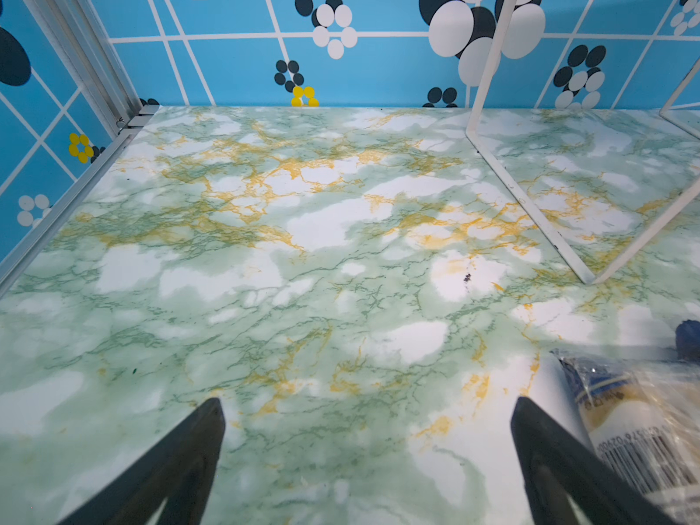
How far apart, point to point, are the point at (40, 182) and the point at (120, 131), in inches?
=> 3.8 inches
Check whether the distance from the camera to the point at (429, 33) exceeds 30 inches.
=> Nope.
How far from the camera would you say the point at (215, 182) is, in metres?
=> It's 0.283 metres away.
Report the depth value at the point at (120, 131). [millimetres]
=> Somewhere near 368 millimetres.
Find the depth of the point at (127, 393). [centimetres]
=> I'd say 17.5 centimetres.
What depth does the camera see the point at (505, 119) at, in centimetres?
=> I'd say 35.0 centimetres.
